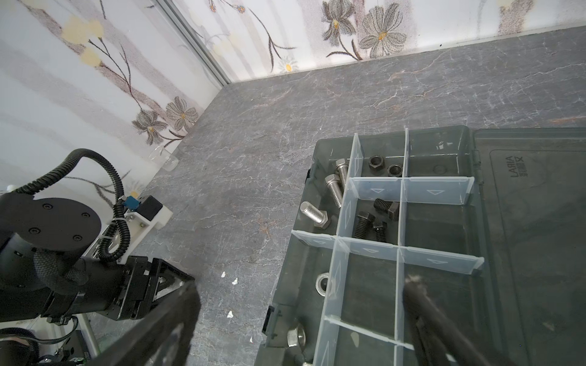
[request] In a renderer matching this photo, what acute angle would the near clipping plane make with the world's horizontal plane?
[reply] About 43°.
